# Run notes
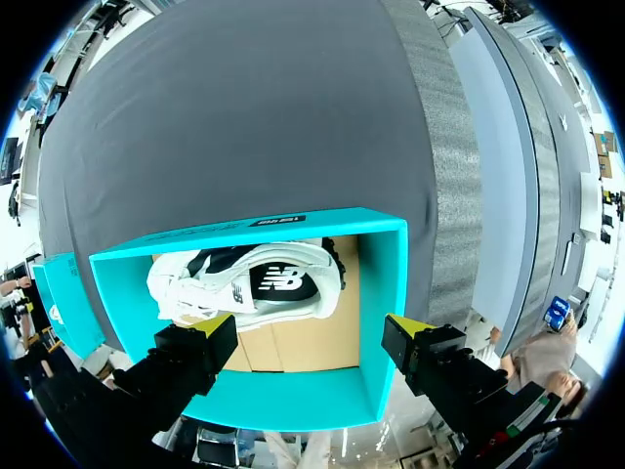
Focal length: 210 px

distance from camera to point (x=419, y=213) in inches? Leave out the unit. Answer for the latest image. 11.2
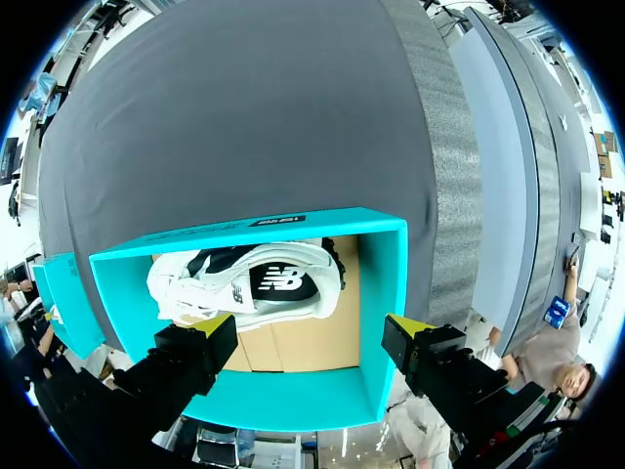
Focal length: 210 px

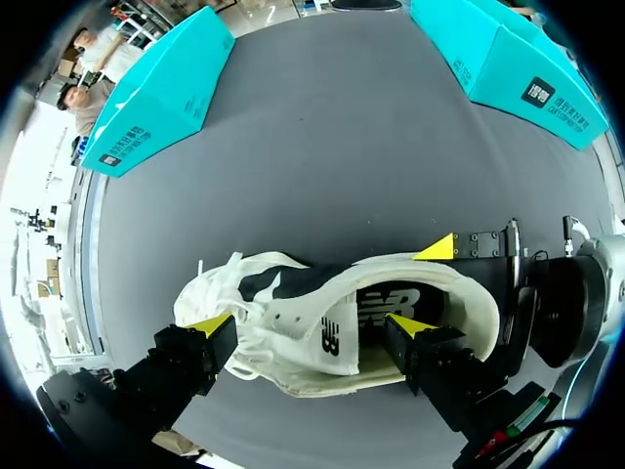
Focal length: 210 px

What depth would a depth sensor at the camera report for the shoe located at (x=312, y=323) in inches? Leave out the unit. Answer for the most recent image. 3.9
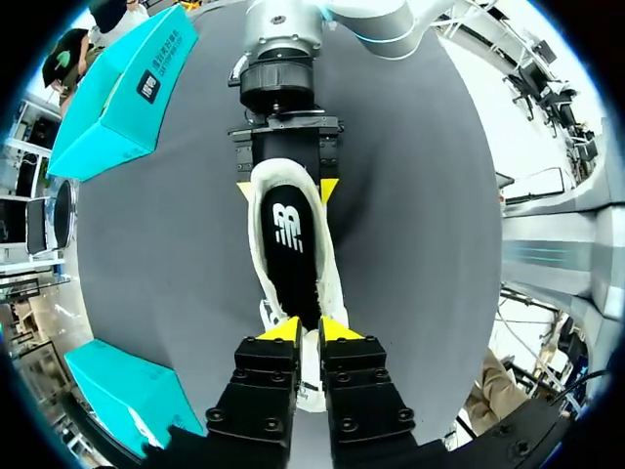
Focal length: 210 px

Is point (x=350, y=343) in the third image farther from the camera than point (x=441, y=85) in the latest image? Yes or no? no
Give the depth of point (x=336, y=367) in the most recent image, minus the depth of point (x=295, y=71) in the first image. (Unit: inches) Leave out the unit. -6.6
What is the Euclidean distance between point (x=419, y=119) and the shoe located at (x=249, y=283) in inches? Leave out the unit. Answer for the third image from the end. 13.3
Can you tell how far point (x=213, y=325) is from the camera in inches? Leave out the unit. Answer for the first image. 3.4
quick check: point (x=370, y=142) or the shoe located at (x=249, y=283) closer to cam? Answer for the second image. shoe located at (x=249, y=283)
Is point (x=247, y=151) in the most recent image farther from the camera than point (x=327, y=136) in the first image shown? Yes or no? no
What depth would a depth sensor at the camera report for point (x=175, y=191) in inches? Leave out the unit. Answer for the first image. 10.7
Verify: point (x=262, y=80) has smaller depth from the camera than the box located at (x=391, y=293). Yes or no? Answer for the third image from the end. no
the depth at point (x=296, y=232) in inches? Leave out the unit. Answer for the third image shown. 8.3
